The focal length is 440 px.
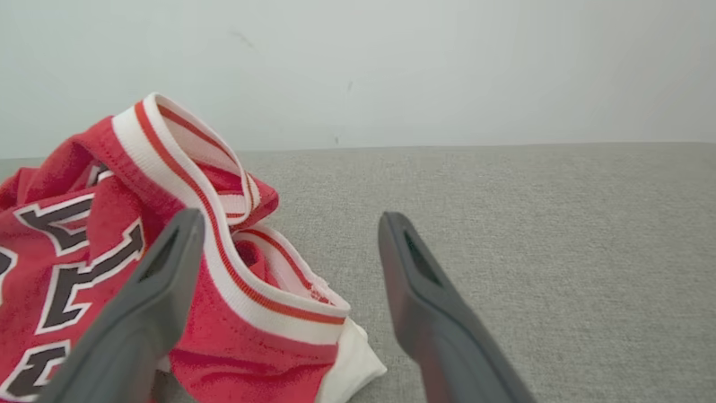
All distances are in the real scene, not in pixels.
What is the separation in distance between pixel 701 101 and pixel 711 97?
1.4cm

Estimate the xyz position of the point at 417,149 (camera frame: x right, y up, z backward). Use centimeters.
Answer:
(5.4, 4.9, -42.2)

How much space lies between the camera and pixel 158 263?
0.287 feet

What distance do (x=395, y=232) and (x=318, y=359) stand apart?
9.9 centimetres

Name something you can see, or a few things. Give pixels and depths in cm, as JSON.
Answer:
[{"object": "garment", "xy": [82, 287], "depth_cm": 16.1}]

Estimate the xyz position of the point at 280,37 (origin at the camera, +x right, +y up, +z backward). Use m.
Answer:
(-0.114, 0.240, -0.622)

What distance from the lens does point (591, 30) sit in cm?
60.0

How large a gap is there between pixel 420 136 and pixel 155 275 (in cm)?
64.1

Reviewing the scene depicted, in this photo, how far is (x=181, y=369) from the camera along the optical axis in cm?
16.5

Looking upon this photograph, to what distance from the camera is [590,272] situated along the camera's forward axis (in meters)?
0.269

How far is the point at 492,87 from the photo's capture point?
0.650 meters

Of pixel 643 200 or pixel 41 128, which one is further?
pixel 41 128

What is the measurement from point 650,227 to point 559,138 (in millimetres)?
412

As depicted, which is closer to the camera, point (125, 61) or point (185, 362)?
point (185, 362)

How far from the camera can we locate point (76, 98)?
69.9 cm

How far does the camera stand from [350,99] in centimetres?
67.1

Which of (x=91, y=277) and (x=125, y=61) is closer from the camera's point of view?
(x=91, y=277)

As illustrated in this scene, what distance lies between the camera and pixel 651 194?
13.59 inches
